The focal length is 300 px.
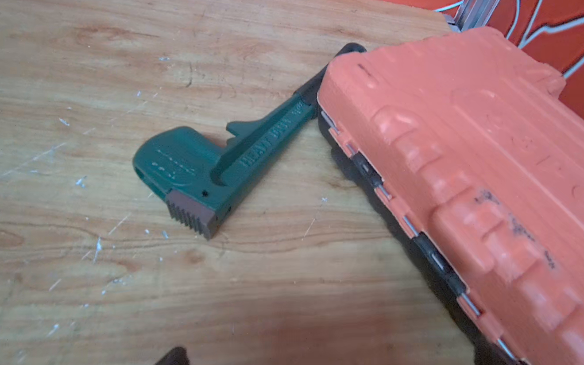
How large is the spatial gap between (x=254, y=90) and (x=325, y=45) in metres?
0.15

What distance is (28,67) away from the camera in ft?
0.82

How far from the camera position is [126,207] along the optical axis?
0.19 m

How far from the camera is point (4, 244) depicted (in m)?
0.17

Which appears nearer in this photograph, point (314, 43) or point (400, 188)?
point (400, 188)

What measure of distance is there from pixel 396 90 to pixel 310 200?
8.6 cm

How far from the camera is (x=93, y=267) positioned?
167mm

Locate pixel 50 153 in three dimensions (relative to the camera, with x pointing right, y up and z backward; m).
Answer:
(-0.143, 0.016, -0.203)

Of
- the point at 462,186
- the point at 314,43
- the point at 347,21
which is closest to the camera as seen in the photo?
the point at 462,186

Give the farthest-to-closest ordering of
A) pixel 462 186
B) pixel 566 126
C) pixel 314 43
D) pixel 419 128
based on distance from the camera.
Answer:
pixel 314 43, pixel 566 126, pixel 419 128, pixel 462 186

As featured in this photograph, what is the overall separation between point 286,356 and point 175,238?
0.09m

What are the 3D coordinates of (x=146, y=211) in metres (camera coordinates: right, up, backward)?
(-0.082, -0.016, -0.185)

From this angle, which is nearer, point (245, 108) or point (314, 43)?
point (245, 108)

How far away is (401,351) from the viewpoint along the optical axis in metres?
0.15

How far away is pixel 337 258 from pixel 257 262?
1.88 inches

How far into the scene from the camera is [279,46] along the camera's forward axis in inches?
13.62

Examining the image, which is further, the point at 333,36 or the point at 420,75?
the point at 333,36

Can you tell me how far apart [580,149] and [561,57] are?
0.23 m

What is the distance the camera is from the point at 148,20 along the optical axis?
0.32 meters

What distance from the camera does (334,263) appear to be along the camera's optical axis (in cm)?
17.8

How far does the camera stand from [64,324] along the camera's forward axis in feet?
0.50

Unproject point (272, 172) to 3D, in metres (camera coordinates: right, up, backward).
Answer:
(-0.012, 0.006, -0.209)

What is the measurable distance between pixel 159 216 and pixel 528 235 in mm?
197
